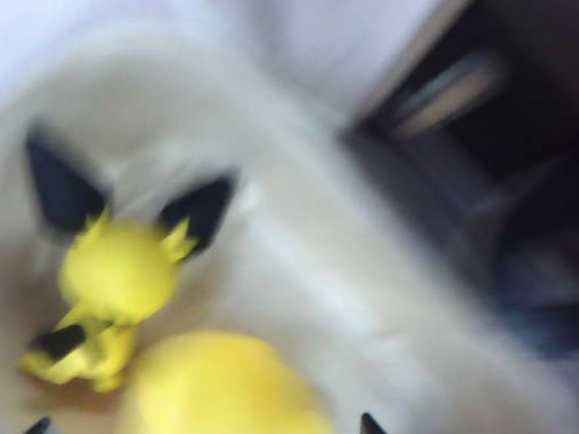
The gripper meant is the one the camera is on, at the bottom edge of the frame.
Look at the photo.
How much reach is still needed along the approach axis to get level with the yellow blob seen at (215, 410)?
About 0.030m along the axis.

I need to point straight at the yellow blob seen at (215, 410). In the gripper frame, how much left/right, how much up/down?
Shift 0.004m to the left and 0.035m down.

